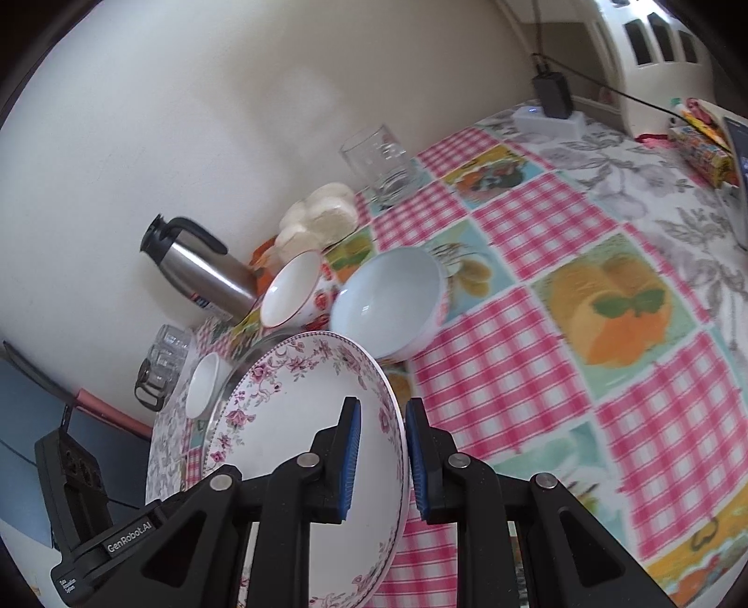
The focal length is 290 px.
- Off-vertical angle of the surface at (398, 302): 79 deg
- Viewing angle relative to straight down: 50 deg
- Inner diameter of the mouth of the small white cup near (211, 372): 4.2in
